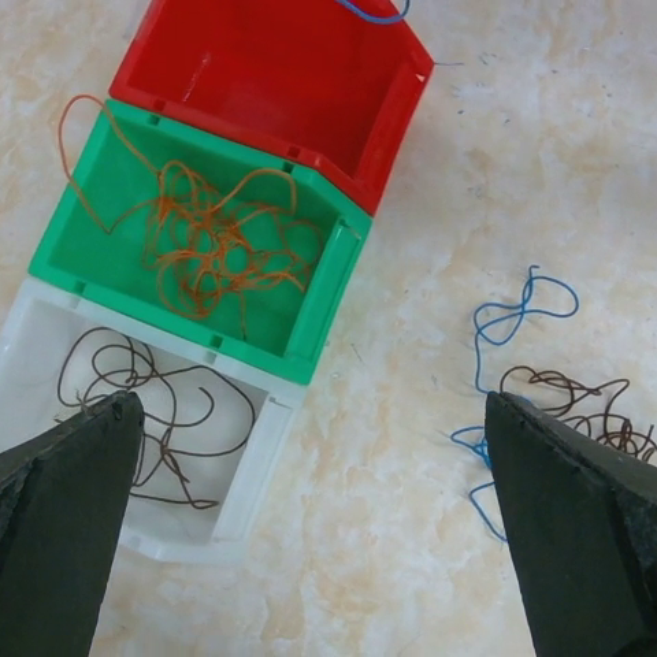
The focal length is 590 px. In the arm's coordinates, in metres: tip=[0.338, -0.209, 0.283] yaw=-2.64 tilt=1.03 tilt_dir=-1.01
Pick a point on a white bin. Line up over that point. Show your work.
White bin: at (174, 533)
Spot straight below the gripper: (350, 415)
Gap right in the image ≈ -0.105 m
Gap up in the image ≈ -0.071 m
Image right, in the arm's axes = (cos(yaw), sin(yaw)) = (cos(-2.64), sin(-2.64)) = (-0.877, -0.481)
Image up, in the arm's axes = (-sin(yaw), cos(yaw)) = (0.481, -0.877)
Move = gap right * image right + gap up * image up = -0.105 * (-0.877, -0.481) + (-0.071) * (0.481, -0.877) = (0.058, 0.113) m
Goal = tip + move = (0.338, -0.209) + (0.058, 0.113) = (0.396, -0.096) m
Distance to move = sqrt(0.058^2 + 0.113^2) = 0.127 m
Lined up already (within 0.02 m)? 0.127 >= 0.02, so no
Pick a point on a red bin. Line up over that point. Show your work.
Red bin: at (278, 74)
Spot straight below the gripper: (350, 415)
Gap right in the image ≈ -0.051 m
Gap up in the image ≈ 0.254 m
Image right, in the arm's axes = (cos(yaw), sin(yaw)) = (cos(-2.64), sin(-2.64)) = (-0.877, -0.481)
Image up, in the arm's axes = (-sin(yaw), cos(yaw)) = (0.481, -0.877)
Move = gap right * image right + gap up * image up = -0.051 * (-0.877, -0.481) + 0.254 * (0.481, -0.877) = (0.167, -0.198) m
Goal = tip + move = (0.338, -0.209) + (0.167, -0.198) = (0.505, -0.407) m
Distance to move = sqrt(0.167^2 + (-0.198)^2) = 0.259 m
Lined up already (within 0.02 m)? 0.259 >= 0.02, so no
